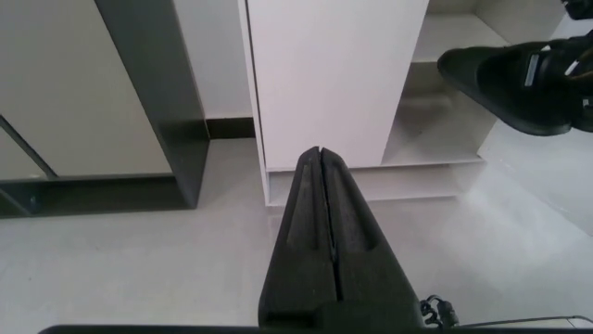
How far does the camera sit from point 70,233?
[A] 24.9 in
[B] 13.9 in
A

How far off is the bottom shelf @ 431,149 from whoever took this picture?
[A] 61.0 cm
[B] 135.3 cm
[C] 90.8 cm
A

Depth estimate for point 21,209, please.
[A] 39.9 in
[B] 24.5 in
B

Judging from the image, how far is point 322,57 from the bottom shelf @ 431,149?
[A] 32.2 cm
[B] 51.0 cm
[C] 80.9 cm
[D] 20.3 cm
A

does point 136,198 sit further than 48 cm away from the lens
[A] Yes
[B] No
A

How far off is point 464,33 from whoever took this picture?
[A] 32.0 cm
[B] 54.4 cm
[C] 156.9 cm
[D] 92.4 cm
B

